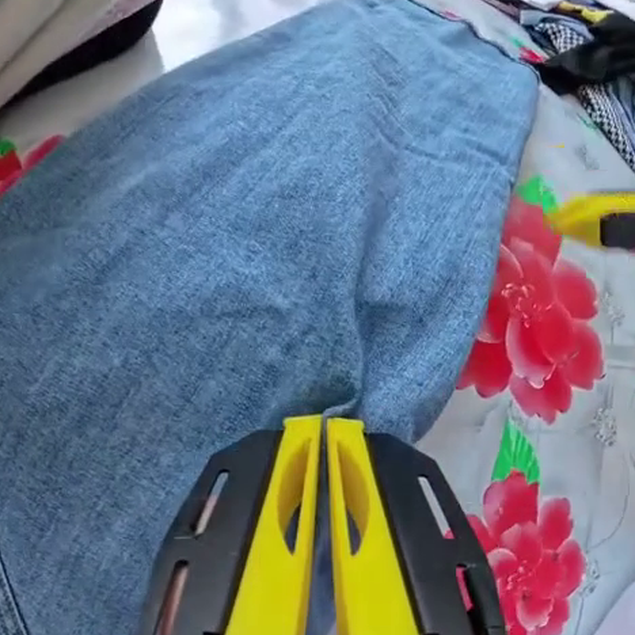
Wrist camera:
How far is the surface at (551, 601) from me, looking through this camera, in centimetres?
16.1 centimetres
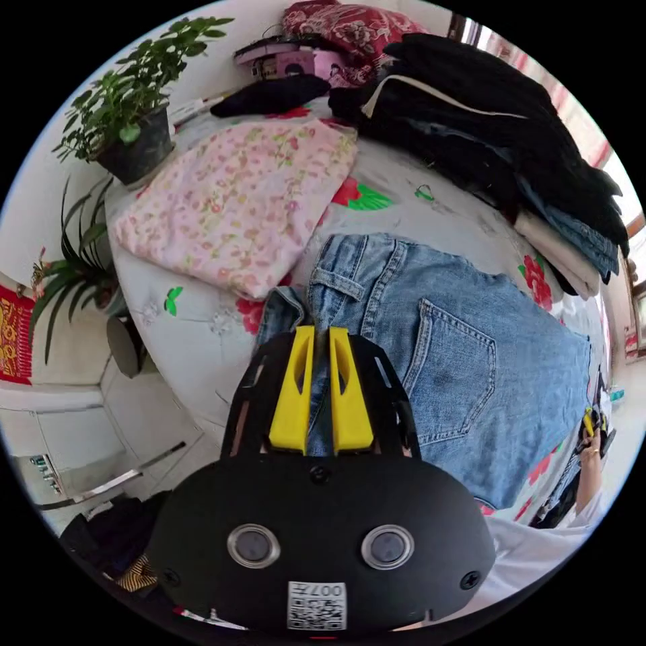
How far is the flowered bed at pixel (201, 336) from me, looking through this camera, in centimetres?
19.8 centimetres
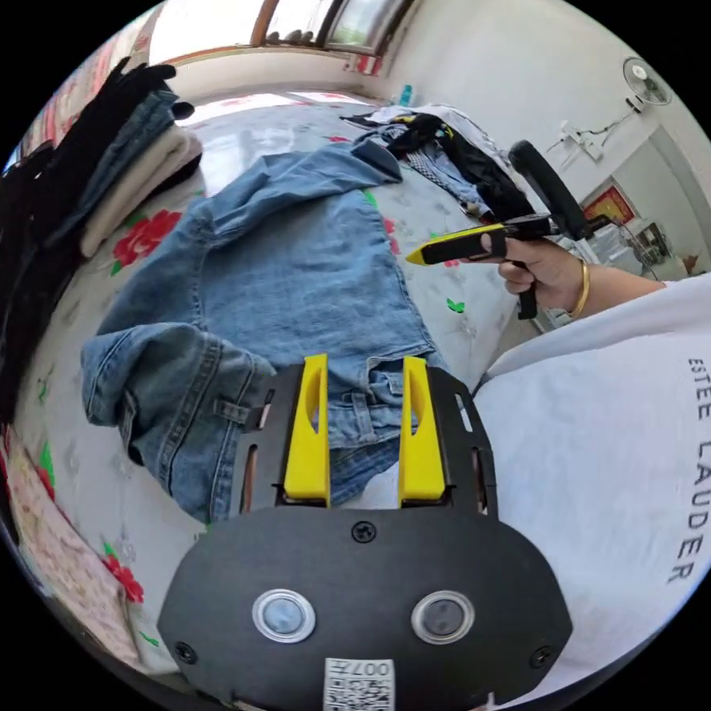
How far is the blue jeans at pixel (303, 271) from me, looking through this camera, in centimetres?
25.7 centimetres
